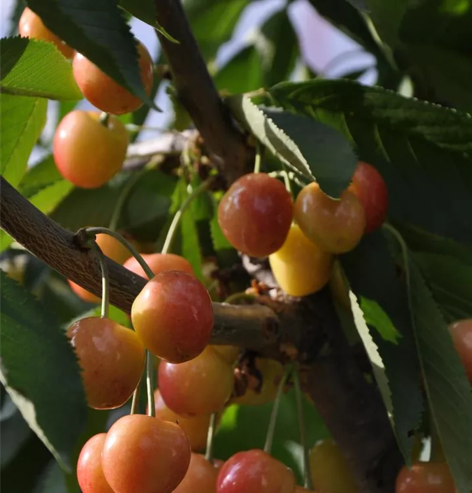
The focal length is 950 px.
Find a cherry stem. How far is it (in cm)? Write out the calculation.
Position in the image: (275, 411)
Edges: (265, 452), (288, 365)
Span in pixels = √((288 − 265)² + (452 − 365)²) = 90 px
Real span ≈ 2.7 cm
Distance = focal length × real span / span in pixels = 950 × 2.7 / 90 = 28.5 cm
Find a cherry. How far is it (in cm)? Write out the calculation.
Position in the image: (107, 360)
Edges: (94, 317), (119, 405)
Span in pixels = √((119 − 94)² + (405 − 317)²) = 91 px
Real span ≈ 2.2 cm
Distance = focal length × real span / span in pixels = 950 × 2.2 / 91 = 23.0 cm
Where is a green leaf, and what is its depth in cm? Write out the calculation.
Position in the image: (392, 350)
Edges: (366, 235), (409, 462)
Span in pixels = √((409 − 366)² + (462 − 235)²) = 231 px
Real span ≈ 6.8 cm
Distance = focal length × real span / span in pixels = 950 × 6.8 / 231 = 28.0 cm
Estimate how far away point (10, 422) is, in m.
0.348
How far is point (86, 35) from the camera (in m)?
0.220
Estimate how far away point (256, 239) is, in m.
0.267
